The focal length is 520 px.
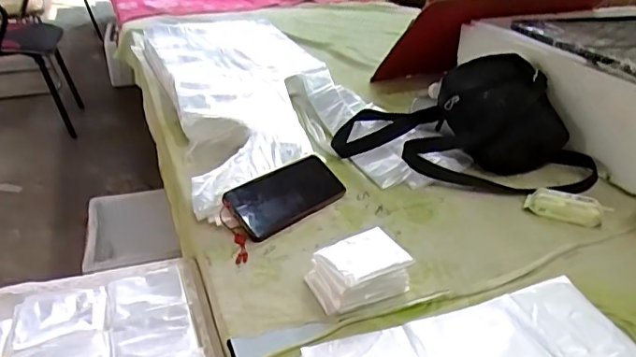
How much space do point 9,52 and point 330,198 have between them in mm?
1736

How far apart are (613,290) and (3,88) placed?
2.489 metres

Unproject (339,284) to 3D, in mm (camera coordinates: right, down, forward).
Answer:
(21, 105, 520)

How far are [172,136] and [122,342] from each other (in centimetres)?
47.3

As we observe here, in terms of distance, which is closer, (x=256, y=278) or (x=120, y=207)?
(x=256, y=278)

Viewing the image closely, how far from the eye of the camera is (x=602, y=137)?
73.7 centimetres

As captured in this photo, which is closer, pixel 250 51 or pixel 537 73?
pixel 537 73

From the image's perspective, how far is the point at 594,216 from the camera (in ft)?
2.169

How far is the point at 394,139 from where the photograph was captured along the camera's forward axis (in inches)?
30.84

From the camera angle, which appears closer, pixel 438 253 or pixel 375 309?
pixel 375 309

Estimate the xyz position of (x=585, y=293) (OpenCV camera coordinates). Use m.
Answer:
(0.285, 0.123, 0.558)

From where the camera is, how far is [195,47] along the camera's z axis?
1.236m

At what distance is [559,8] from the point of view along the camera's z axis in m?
0.977

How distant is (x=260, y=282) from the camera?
58.9 centimetres

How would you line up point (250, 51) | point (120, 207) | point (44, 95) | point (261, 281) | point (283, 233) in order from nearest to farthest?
point (261, 281) → point (283, 233) → point (250, 51) → point (120, 207) → point (44, 95)

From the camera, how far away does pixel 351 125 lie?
0.861 meters

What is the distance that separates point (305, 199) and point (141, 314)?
9.67 inches

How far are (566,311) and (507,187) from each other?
0.255 m

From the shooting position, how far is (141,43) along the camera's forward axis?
138.2cm

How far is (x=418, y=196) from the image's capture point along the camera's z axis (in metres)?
0.723

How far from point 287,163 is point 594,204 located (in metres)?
0.410

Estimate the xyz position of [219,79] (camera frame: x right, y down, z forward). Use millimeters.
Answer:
(-194, -194, 1033)

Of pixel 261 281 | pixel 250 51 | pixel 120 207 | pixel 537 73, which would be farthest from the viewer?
pixel 120 207
